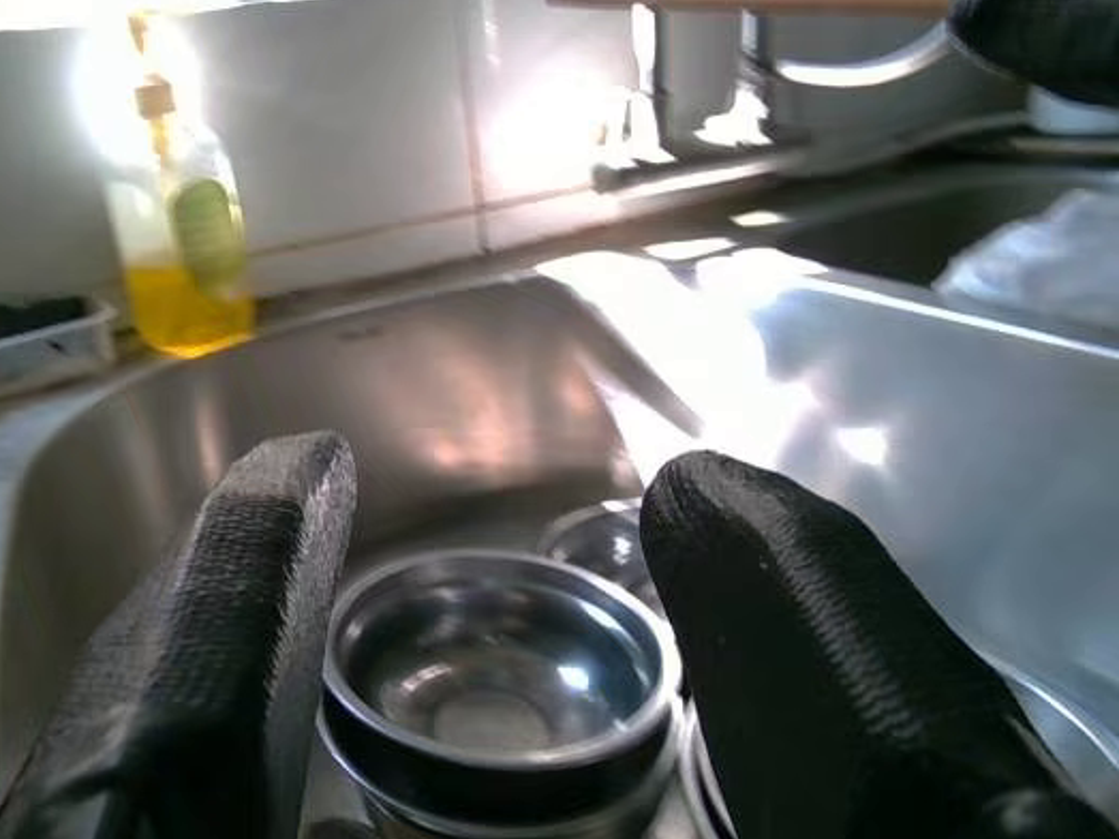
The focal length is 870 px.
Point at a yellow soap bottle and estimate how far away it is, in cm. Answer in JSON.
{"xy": [170, 200], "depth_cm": 47.9}
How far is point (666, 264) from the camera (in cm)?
57.1
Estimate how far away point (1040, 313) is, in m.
0.405
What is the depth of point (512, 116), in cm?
61.6
